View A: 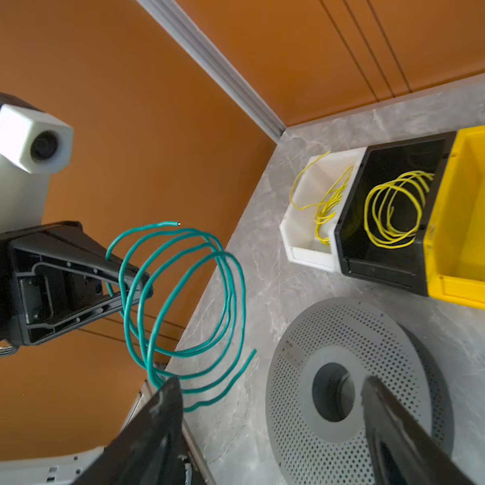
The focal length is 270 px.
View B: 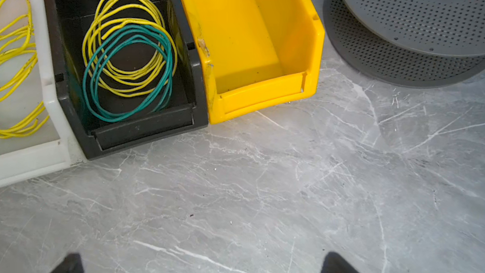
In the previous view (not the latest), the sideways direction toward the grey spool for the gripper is right.
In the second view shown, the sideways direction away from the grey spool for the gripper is left.
